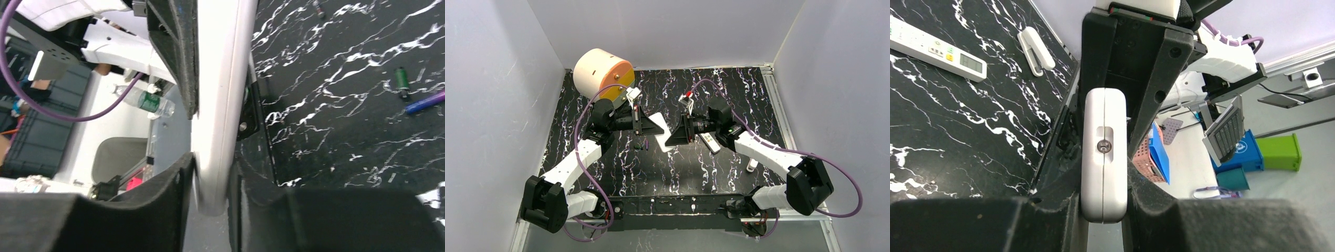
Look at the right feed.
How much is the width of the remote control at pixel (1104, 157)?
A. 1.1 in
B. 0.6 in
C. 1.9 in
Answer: B. 0.6 in
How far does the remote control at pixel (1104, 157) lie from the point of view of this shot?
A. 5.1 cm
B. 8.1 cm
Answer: B. 8.1 cm
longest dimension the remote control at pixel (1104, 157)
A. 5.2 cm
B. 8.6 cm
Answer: A. 5.2 cm
